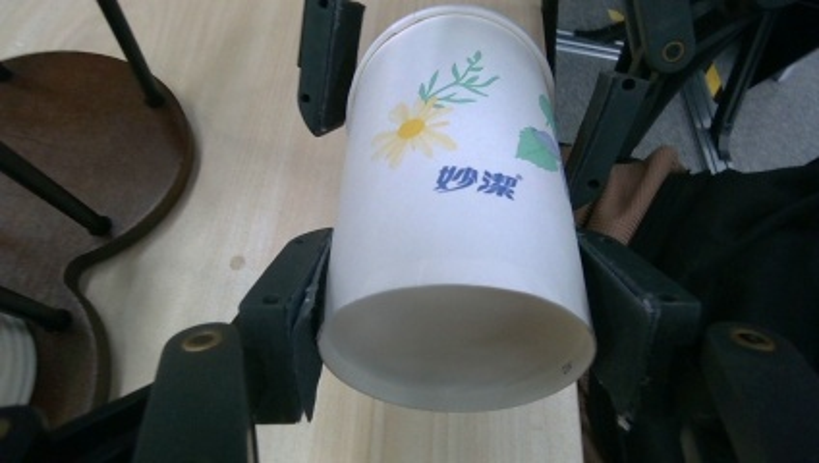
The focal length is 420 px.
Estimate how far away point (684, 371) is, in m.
0.066
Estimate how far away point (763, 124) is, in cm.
127.8
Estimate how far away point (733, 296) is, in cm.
23.7
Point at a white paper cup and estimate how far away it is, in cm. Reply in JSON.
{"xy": [456, 332], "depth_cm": 7.1}
